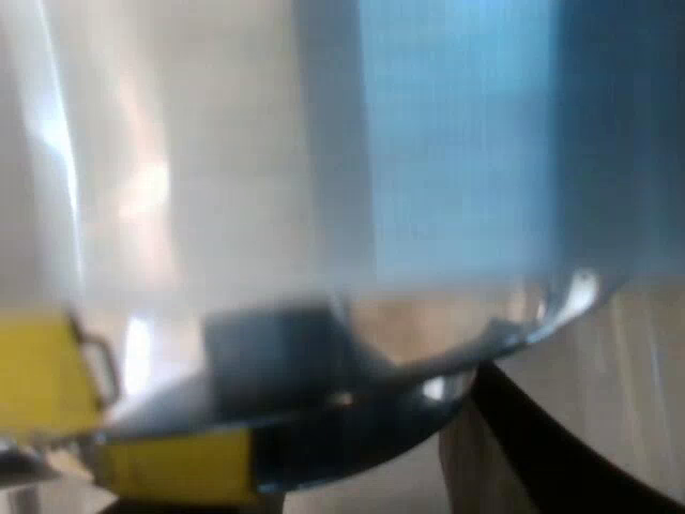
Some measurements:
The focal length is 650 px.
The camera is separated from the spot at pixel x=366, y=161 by 7 inches.
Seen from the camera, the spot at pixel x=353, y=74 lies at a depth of 7 inches.
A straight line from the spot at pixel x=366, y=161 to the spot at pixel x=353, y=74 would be 1 inch long.
